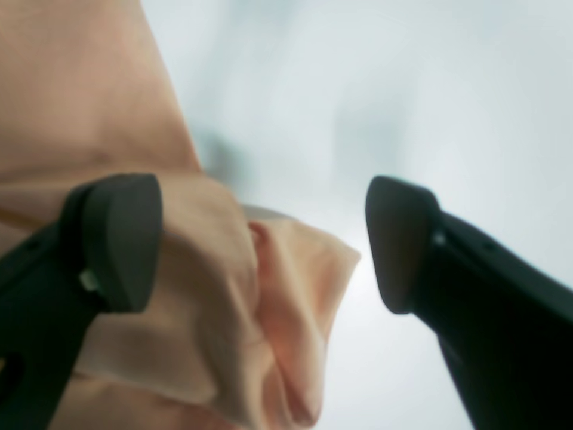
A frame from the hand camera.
Question: Check if the surface at (543, 240) is closer to camera than the surface at (409, 74). True or false?
Answer: false

Question: Can you tell how far the surface at (348, 413) is from the camera? Use cm.
Answer: About 21.6 cm from the camera.

Question: From the camera's point of view, is the surface at (214, 102) or the surface at (446, 112) farther away?
Answer: Looks like the surface at (446, 112).

Question: Of the surface at (256, 60) and the surface at (351, 372), which is a longer way from the camera?
Answer: Looks like the surface at (351, 372).

Question: Estimate the distance that separates the surface at (351, 372) and the surface at (446, 112). Use cm.
Answer: My estimate is 17.5 cm.

Question: How far is the surface at (214, 102) away from the surface at (348, 413)? Use cm.
Answer: Close to 21.1 cm.

